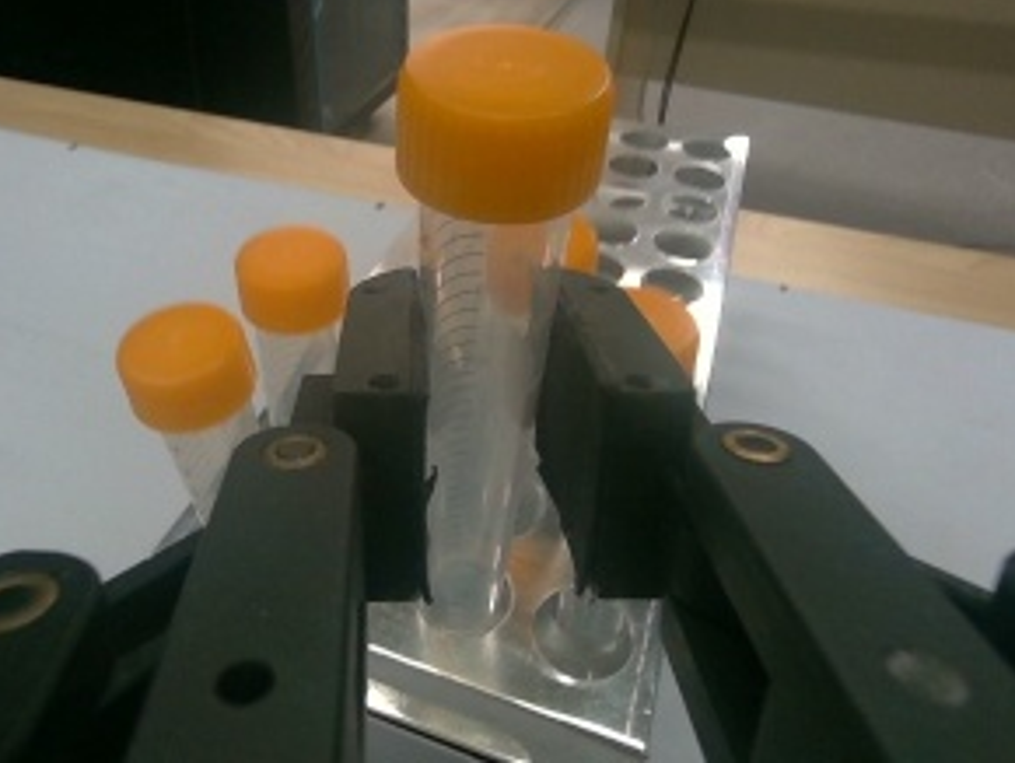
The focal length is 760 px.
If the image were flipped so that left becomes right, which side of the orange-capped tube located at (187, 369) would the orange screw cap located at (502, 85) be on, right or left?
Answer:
Left.
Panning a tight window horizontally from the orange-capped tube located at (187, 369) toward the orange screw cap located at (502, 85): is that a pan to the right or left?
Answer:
Right.
